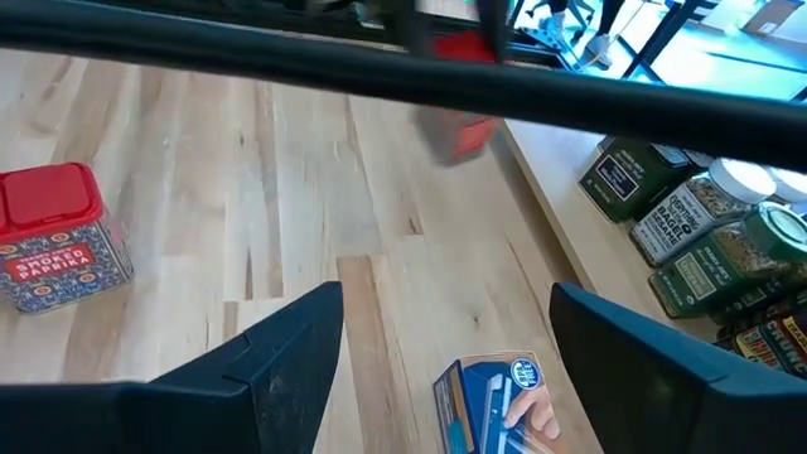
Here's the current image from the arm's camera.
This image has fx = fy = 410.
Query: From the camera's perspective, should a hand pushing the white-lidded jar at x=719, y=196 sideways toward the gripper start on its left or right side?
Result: Right
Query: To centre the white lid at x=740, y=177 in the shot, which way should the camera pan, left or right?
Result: Right
